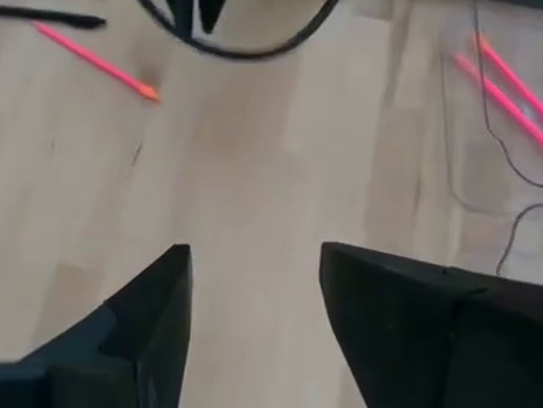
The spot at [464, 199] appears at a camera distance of 478 millimeters.
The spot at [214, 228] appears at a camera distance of 440 millimeters.
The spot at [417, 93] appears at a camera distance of 506 millimeters.
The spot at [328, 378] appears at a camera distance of 416 millimeters.
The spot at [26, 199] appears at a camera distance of 424 millimeters.
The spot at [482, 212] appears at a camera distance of 476 millimeters.
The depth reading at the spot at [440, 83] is 512 millimeters.
